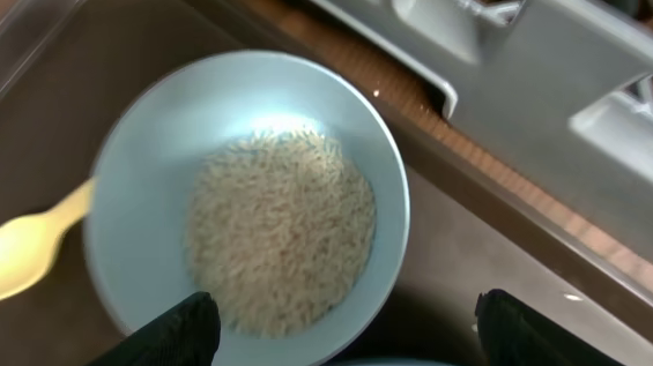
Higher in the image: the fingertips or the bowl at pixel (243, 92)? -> The bowl at pixel (243, 92)
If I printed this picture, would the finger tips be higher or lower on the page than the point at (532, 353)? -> Higher
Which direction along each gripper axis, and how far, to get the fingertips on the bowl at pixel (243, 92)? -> Left 0.043 metres; up 0.034 metres; forward 0.091 metres
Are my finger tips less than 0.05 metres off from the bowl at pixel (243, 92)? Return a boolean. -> False
